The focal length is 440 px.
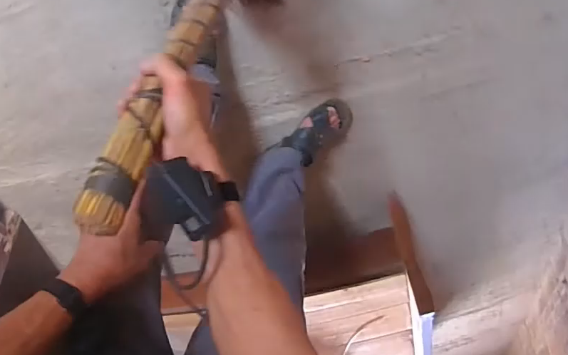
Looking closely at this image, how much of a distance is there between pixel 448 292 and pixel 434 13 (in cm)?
138.3

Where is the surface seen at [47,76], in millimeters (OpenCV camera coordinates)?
(-584, -226, 946)

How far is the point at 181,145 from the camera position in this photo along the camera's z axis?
15.85 inches

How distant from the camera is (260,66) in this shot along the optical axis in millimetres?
978

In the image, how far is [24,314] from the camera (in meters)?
0.390

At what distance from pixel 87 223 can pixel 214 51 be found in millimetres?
616

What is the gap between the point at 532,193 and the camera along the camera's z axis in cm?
143.1

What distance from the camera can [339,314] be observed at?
1.262 metres

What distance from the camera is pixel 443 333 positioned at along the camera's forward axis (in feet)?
7.295

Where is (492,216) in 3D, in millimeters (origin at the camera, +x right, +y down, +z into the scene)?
(766, 173, 1498)

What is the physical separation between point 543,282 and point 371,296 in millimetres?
1293

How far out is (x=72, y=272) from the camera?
44.7cm

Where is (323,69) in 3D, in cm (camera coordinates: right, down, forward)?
(9.3, -24.9, 99.5)

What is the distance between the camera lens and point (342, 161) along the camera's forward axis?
47.39 inches

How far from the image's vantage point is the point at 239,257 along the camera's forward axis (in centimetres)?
37.9

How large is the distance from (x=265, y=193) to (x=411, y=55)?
0.477m
